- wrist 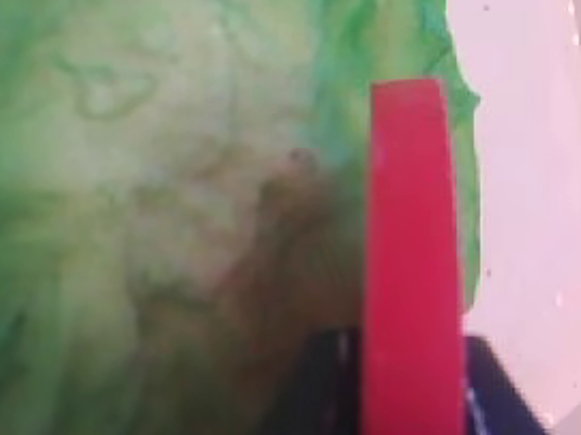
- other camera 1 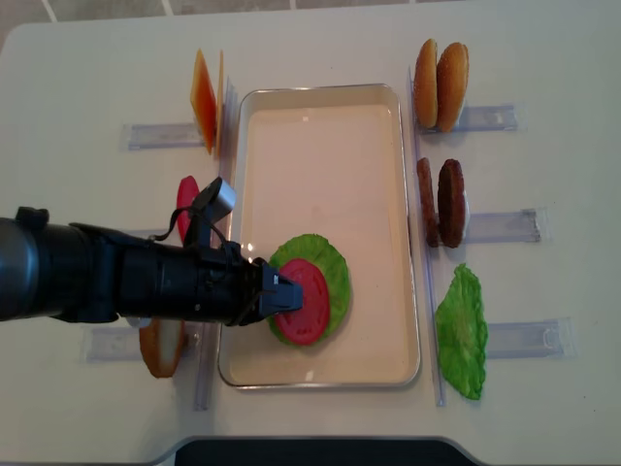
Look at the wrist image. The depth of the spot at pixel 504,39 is 219 mm.
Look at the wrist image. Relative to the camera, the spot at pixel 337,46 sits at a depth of 158 mm.
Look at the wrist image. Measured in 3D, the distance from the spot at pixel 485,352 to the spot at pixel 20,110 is 60 mm.
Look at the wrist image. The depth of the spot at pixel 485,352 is 112 mm.
